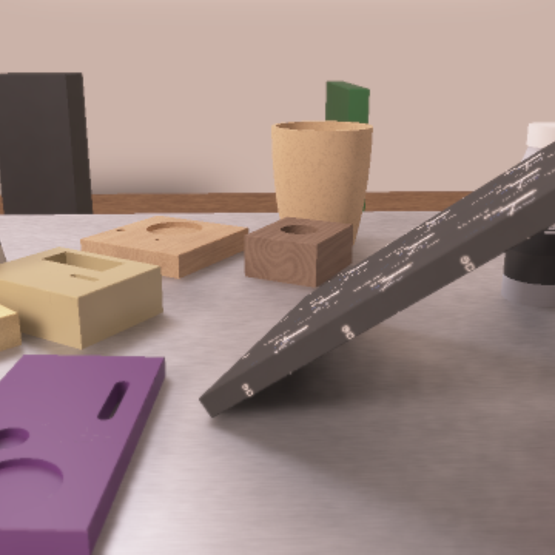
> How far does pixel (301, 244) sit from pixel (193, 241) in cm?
roughly 9.8 cm
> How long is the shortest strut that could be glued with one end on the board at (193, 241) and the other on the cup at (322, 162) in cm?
roughly 3.0 cm
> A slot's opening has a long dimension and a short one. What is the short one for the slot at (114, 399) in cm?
roughly 0.7 cm
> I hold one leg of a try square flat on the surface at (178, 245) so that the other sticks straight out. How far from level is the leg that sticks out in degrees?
roughly 89 deg
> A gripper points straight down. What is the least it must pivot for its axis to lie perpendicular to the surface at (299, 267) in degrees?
roughly 90 deg
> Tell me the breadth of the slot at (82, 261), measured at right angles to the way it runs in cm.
roughly 2.1 cm
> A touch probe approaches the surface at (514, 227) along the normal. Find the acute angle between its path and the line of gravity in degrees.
roughly 90 deg
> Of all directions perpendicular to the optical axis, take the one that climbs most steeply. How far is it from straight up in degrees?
roughly 17 deg
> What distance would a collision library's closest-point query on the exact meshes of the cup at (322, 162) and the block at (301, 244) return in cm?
roughly 1.1 cm
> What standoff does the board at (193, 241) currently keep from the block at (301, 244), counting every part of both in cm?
roughly 3.6 cm
